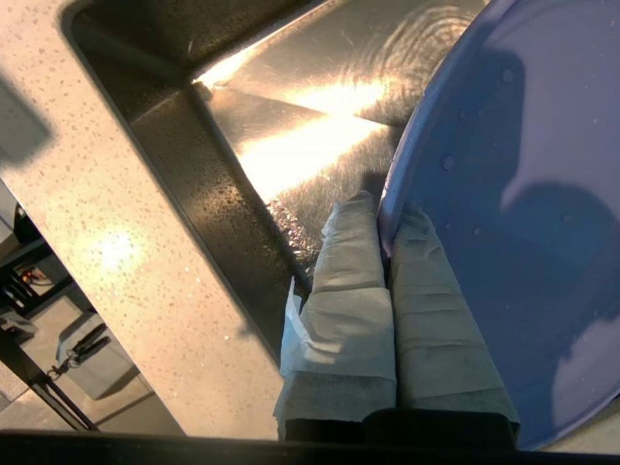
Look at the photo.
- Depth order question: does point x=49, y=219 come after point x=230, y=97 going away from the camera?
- No
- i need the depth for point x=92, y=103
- That's 312 millimeters.
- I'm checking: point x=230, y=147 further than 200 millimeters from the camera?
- Yes
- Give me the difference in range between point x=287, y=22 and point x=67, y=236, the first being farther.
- 173 millimeters.
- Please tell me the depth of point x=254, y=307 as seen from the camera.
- About 362 millimeters from the camera.
